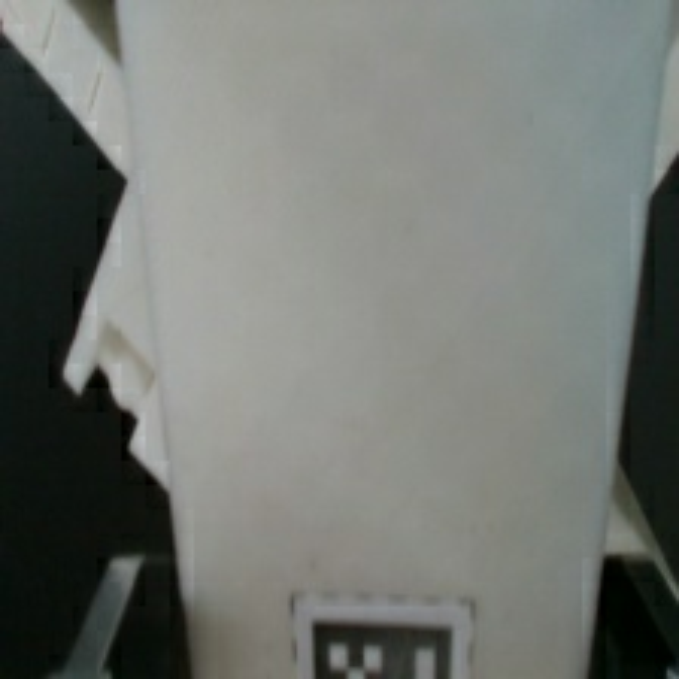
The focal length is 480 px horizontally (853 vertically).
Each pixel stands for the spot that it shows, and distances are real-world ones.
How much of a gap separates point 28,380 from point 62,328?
2.8 centimetres

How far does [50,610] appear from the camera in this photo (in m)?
0.285

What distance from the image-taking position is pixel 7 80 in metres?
0.210

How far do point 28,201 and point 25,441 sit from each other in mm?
78

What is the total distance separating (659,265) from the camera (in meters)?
0.221

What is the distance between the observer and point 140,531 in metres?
0.268

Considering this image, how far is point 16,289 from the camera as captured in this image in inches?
9.35

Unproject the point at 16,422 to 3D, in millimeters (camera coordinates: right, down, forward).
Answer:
(-175, 27, 256)

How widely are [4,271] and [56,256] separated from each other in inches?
1.10

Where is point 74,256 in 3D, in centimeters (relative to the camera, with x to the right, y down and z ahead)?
(-13.0, -2.1, 23.1)

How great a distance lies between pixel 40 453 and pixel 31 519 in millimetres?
28

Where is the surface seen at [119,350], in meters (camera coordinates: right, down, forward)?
(-0.048, 0.002, 0.102)

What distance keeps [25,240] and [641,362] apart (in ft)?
0.979

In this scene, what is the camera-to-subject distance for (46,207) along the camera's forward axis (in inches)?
8.91

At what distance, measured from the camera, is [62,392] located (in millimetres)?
249

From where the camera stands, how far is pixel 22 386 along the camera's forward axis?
250 millimetres

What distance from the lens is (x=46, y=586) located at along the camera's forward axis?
0.919 feet
